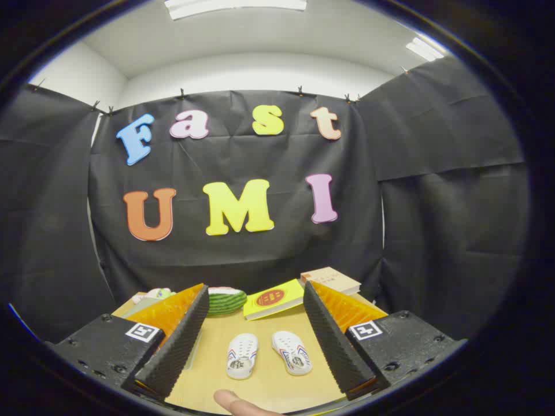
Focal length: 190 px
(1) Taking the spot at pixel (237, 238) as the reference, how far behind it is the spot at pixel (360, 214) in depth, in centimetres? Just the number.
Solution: 17.9
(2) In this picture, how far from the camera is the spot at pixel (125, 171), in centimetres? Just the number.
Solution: 87.7
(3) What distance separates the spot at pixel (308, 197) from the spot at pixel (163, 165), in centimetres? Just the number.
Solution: 88.4
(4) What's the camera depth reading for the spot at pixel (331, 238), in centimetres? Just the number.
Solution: 111.2
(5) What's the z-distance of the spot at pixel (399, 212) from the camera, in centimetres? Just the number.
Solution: 107.8
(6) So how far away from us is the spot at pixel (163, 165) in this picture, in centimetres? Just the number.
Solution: 94.4
